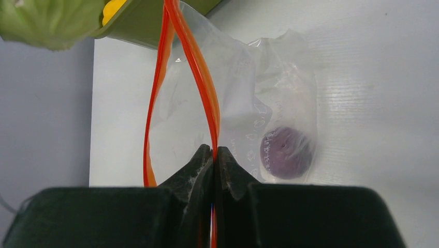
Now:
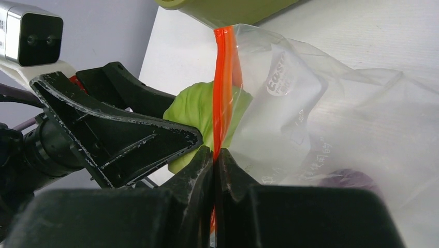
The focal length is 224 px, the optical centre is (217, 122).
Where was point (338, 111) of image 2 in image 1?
[270, 89]
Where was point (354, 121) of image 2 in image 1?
[285, 93]
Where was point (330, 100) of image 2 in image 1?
[262, 81]
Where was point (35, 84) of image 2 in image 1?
moved
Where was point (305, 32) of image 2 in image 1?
[227, 31]
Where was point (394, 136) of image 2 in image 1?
[317, 96]
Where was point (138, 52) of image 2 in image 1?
[85, 87]
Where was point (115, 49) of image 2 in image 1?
[60, 90]
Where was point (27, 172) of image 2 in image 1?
out of view
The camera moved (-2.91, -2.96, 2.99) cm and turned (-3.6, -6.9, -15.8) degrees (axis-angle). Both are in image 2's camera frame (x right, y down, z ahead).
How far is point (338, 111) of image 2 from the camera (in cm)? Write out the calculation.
In image 1: (270, 89)
Lens distortion: small
Corrected for the turn = (270, 89) rotated by (3.6, 6.9, 15.8) degrees = (309, 93)
Disparity in x = 309 - 338 = -29 px
Pixels from centre = 309 - 217 = 92 px
Depth = (focal length × move right - pixels from centre × move ahead) / disparity = (224 × (-2.91) - 92 × 2.99) / (-29) = (-651.84 - 275.08) / (-29) = -926.92 / (-29) = 32.0 cm
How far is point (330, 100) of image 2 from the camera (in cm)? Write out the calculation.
In image 1: (262, 81)
Lens distortion: small
Corrected for the turn = (262, 81) rotated by (3.6, 6.9, 15.8) degrees = (303, 83)
Disparity in x = 303 - 330 = -27 px
Pixels from centre = 303 - 217 = 86 px
Depth = (focal length × move right - pixels from centre × move ahead) / disparity = (224 × (-2.91) - 86 × 2.99) / (-27) = (-651.84 - 257.14) / (-27) = -908.98 / (-27) = 33.7 cm
